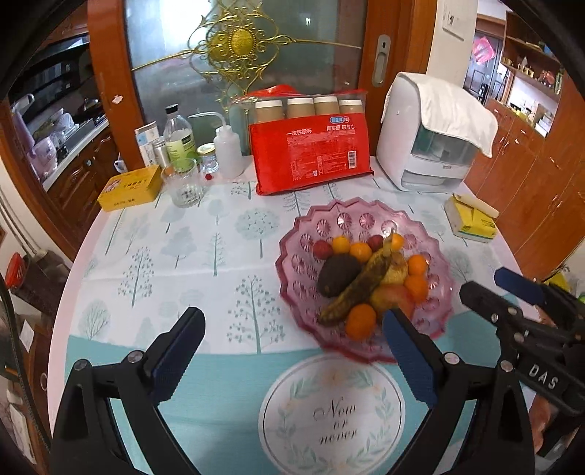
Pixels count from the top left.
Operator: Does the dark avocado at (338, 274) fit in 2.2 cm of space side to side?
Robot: No
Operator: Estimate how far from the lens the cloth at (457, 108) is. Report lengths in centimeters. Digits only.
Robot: 31.6
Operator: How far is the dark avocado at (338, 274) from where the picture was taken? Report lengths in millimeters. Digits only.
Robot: 309
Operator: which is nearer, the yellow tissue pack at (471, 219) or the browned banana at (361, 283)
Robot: browned banana
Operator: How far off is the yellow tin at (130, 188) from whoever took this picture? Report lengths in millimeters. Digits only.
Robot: 442
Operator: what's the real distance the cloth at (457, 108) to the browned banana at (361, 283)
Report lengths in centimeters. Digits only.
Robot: 44.2
